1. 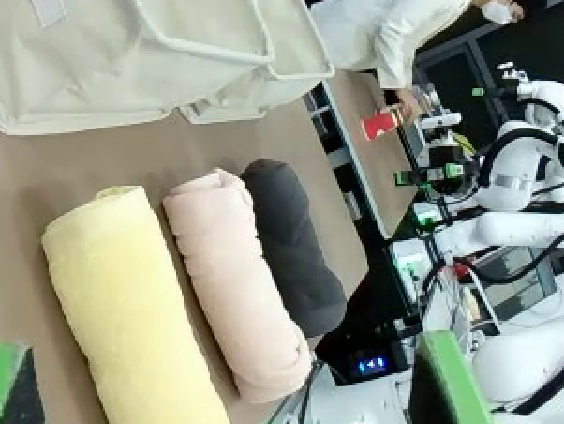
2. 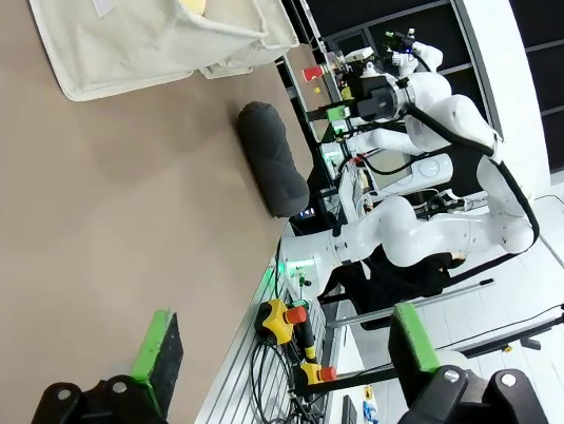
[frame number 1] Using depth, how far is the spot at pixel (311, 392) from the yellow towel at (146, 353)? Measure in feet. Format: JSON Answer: {"answer_ft": 2.6}
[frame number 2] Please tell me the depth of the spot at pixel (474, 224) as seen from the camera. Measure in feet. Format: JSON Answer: {"answer_ft": 3.0}
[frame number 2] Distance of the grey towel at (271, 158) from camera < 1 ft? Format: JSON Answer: {"answer": false}
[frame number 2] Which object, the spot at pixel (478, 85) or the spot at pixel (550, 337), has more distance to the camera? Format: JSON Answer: {"answer": "spot at pixel (478, 85)"}
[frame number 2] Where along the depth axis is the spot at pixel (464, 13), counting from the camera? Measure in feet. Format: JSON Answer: {"answer_ft": 12.2}
